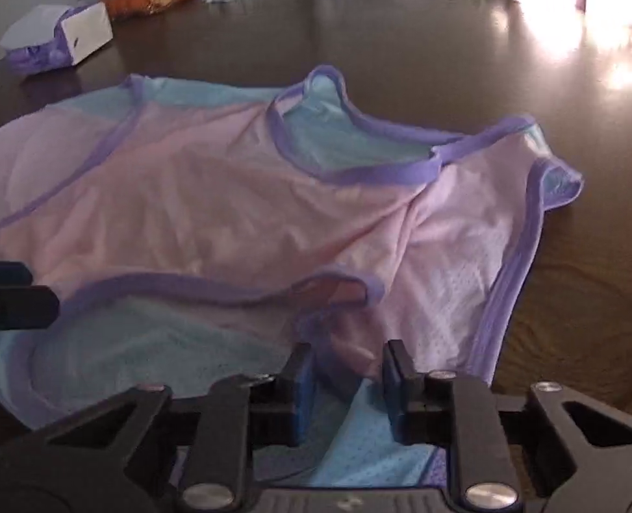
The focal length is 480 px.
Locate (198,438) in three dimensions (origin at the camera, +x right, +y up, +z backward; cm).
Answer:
(-1.9, -2.9, -7.2)

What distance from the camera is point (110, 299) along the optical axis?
7.78 inches

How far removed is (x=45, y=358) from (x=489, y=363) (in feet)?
0.574

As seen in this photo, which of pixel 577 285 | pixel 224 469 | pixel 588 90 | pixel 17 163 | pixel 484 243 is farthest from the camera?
pixel 17 163

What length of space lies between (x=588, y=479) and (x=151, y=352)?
0.511 ft

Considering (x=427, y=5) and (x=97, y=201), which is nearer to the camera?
(x=97, y=201)

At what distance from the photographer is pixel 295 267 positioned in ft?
0.638

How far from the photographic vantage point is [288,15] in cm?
53.9

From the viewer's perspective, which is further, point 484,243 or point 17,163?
point 17,163

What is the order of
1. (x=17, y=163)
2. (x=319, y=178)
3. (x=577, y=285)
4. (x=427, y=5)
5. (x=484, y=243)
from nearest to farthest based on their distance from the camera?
(x=577, y=285) → (x=484, y=243) → (x=319, y=178) → (x=17, y=163) → (x=427, y=5)

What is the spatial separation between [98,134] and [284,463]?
31.5cm

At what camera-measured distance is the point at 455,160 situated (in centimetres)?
24.6

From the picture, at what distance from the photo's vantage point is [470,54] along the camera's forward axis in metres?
0.379

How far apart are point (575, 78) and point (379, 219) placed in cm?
24.0

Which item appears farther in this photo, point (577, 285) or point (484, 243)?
point (484, 243)

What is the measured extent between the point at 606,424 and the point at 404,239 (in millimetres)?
139

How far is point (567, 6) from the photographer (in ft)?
1.476

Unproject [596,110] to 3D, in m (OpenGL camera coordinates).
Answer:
(0.192, 0.100, -0.282)

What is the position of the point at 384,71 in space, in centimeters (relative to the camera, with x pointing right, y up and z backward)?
(5.3, 14.8, -36.6)

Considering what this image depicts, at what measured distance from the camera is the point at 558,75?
0.332 metres

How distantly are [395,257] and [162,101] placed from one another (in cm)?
27.0

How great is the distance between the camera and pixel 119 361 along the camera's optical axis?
0.172 m

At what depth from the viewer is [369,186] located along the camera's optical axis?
9.41 inches
